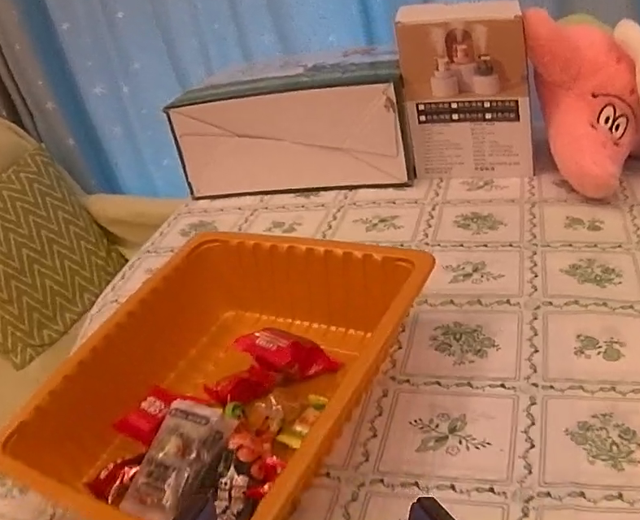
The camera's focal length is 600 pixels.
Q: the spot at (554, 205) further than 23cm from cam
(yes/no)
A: Yes.
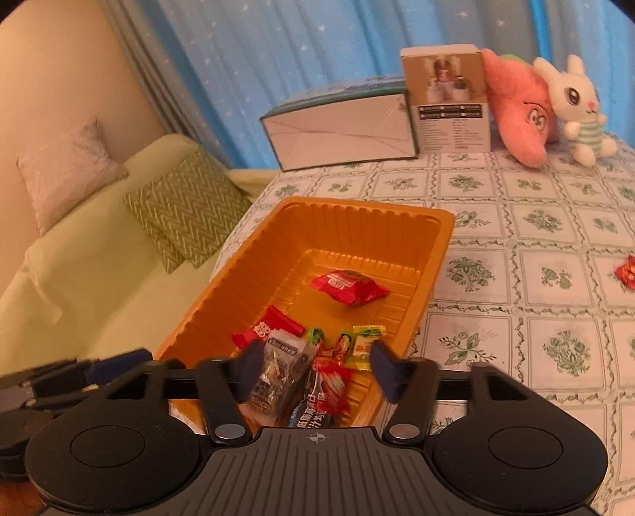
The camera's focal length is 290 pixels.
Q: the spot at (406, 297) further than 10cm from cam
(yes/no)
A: Yes.
